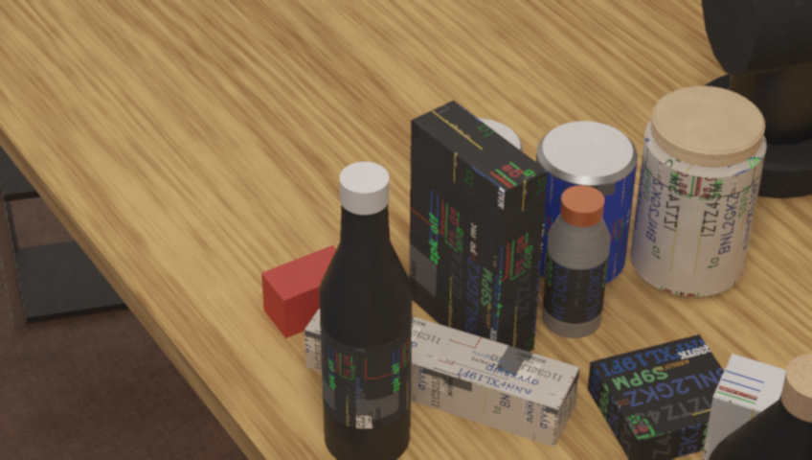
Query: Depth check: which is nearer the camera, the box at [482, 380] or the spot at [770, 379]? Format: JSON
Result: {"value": "spot at [770, 379]"}
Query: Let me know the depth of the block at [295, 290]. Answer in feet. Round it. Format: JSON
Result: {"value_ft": 4}
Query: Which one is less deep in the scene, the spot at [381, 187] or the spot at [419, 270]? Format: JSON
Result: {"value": "spot at [381, 187]"}
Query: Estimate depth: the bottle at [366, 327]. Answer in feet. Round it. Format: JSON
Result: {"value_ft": 4}
